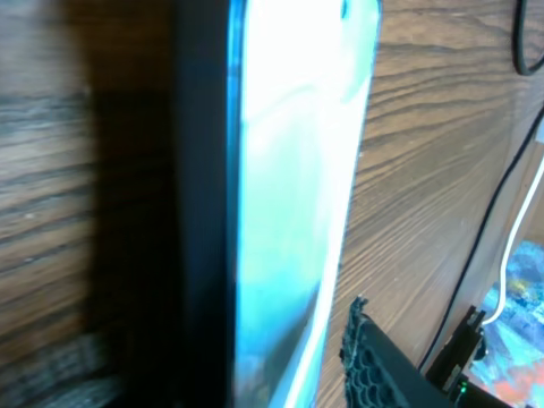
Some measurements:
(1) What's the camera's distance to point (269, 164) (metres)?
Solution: 0.074
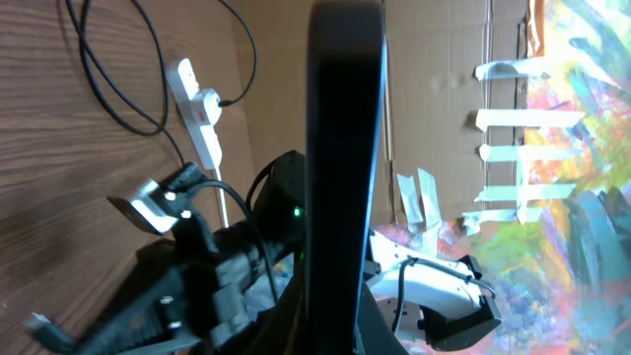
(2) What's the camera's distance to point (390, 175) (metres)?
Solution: 1.038
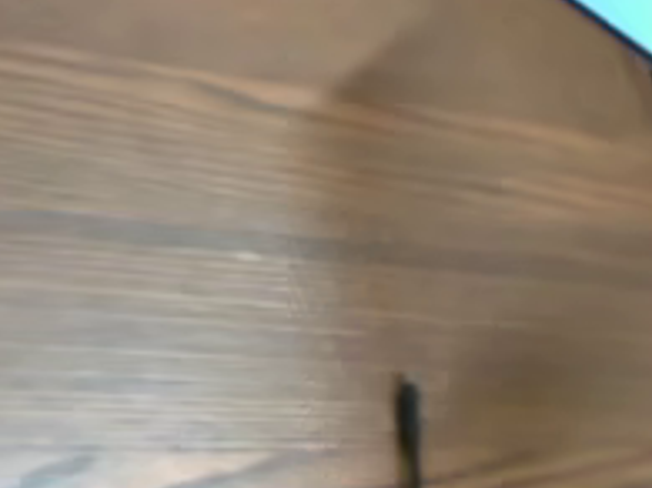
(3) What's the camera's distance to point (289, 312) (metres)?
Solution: 0.450
